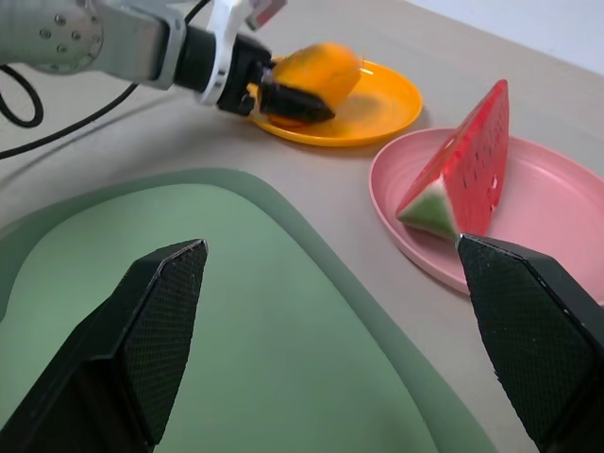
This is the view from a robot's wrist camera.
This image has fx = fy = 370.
mango pixel: (317, 70)
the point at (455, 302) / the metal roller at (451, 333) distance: No metal roller in view
